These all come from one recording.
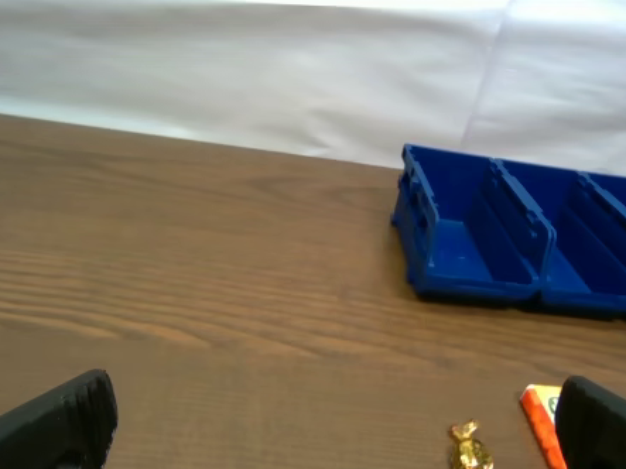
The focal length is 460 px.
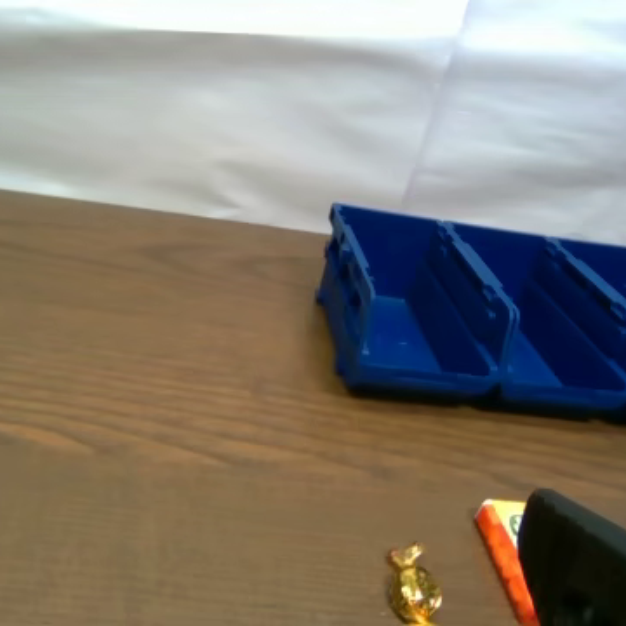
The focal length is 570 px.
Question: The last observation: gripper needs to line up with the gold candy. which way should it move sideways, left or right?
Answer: Right.

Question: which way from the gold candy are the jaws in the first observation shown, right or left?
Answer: Left.

